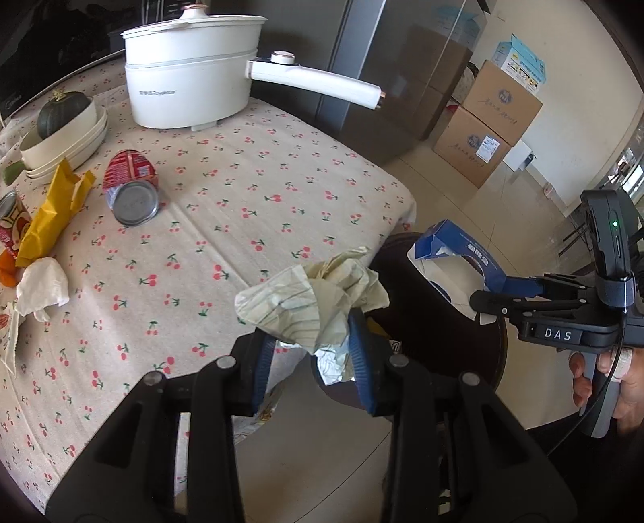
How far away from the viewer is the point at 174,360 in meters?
0.149

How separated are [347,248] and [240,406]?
0.192m

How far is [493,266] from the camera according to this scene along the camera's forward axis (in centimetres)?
18.6

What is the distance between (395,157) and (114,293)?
102.1 centimetres

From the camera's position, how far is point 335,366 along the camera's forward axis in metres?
0.124

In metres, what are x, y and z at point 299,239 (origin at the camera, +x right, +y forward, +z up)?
(-0.011, 0.235, 0.013)

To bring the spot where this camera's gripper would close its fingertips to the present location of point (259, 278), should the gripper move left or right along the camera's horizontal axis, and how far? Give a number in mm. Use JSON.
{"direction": "left", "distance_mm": 43}

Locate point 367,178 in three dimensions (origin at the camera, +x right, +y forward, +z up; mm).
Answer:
(75, 315, 99)

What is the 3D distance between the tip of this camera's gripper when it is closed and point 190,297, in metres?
0.108

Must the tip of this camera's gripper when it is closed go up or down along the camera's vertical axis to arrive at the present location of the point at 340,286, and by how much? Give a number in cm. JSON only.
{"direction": "up", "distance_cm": 1.8}

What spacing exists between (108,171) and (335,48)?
0.427 m

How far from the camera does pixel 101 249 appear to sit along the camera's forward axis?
180 mm

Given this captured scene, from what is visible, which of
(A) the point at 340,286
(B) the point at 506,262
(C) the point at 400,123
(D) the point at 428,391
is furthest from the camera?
(B) the point at 506,262

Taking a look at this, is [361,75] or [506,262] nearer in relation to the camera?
[361,75]

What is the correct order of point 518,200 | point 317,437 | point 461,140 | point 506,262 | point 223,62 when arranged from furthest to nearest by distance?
point 518,200 > point 461,140 > point 506,262 > point 317,437 > point 223,62

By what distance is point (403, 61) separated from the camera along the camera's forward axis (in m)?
0.398

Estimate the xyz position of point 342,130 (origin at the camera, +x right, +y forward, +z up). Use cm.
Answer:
(6.4, 46.6, 25.3)

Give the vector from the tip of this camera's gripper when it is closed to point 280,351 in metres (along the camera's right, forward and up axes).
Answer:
(-0.022, 0.042, -0.038)

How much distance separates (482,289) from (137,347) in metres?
0.284

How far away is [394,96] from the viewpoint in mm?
498

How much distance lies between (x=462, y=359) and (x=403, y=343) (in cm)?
18.4

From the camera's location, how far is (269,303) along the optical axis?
0.331 ft

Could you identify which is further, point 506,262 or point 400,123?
point 506,262

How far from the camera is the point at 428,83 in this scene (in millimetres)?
572

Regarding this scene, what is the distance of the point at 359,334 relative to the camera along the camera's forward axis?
0.317 ft

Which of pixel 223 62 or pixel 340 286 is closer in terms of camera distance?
pixel 340 286

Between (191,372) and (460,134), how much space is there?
1.300 meters
